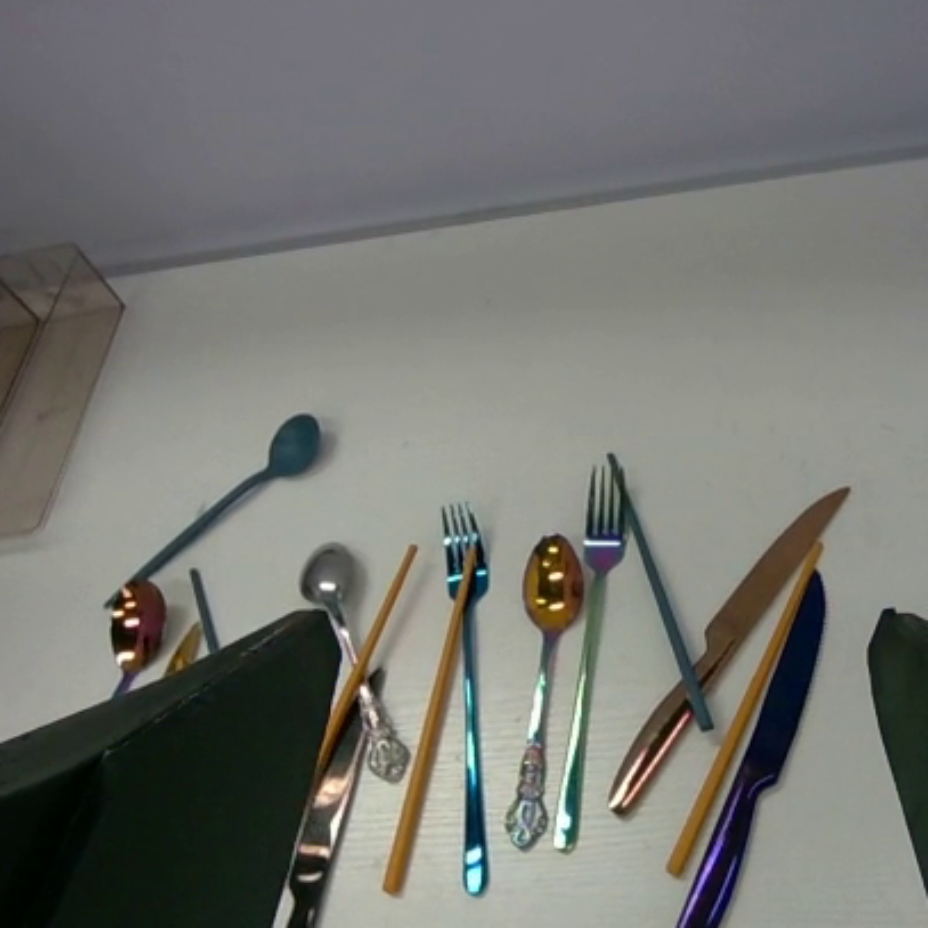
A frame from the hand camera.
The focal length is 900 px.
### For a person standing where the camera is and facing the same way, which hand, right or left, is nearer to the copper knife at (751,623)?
right

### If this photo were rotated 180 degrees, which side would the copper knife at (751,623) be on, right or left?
left

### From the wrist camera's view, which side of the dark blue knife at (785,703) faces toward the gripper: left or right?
left

